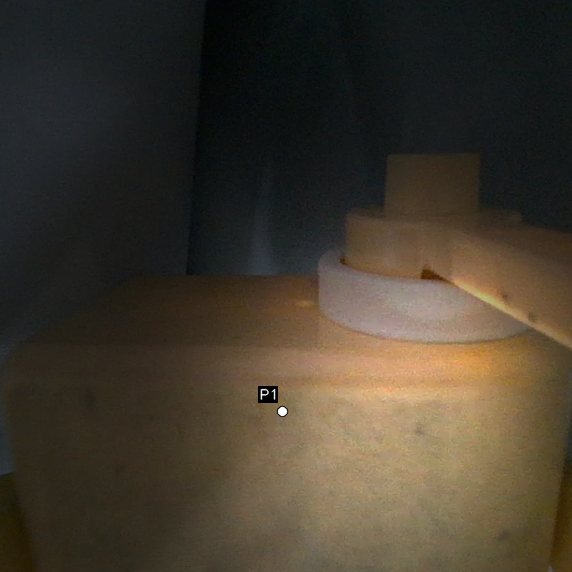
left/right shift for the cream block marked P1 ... Left: 0.4cm
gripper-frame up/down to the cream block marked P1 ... Up: 3.2cm
